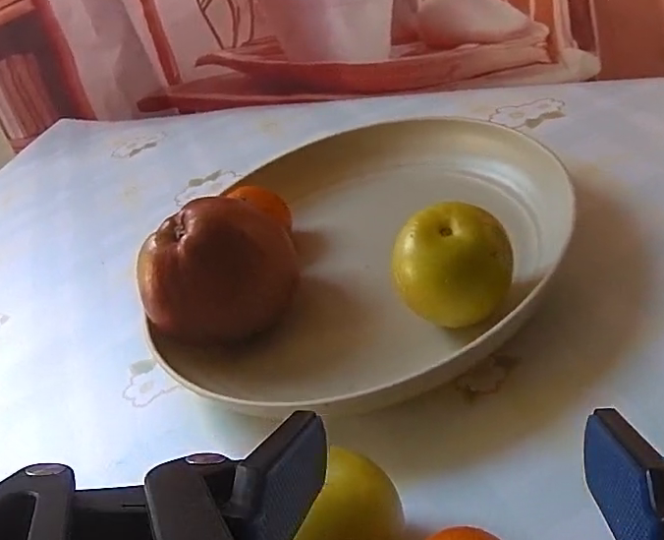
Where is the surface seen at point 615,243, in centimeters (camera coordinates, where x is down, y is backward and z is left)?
(-1.1, -29.6, -12.0)

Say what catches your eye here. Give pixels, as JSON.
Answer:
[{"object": "plate", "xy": [331, 396]}]

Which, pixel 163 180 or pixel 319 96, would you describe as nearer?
pixel 163 180

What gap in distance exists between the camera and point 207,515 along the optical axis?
8.4 centimetres

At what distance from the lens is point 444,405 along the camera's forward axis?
26.1 cm

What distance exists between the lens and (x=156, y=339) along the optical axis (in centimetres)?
30.6

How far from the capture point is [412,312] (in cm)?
29.7

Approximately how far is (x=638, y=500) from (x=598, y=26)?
49.5cm

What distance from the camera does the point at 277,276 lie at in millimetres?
305

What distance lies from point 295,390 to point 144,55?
1.745 ft

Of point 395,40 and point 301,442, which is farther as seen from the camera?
point 395,40

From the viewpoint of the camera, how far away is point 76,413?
0.33 metres

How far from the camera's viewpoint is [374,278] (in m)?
0.32

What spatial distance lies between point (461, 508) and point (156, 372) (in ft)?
0.54

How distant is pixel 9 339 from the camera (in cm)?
39.8

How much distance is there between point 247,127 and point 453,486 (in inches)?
13.81

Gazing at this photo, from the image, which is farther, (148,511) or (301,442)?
(301,442)

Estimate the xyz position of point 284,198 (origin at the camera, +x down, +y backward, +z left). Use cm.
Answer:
(-3.7, -38.2, 2.5)
